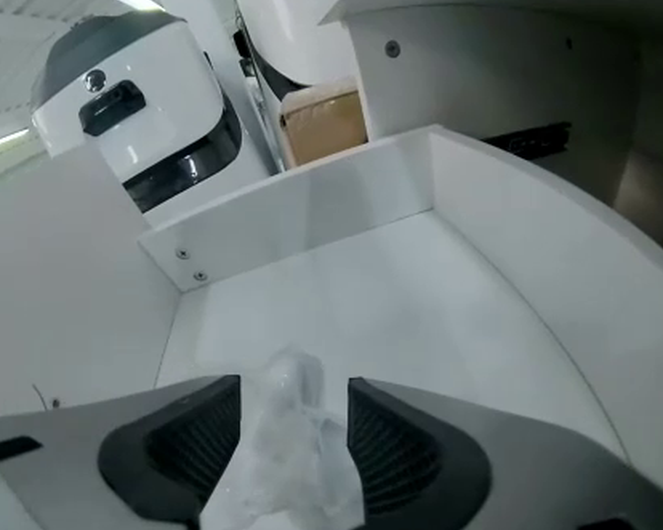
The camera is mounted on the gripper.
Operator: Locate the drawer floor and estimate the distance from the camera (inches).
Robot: <425, 284>, 7.2 inches
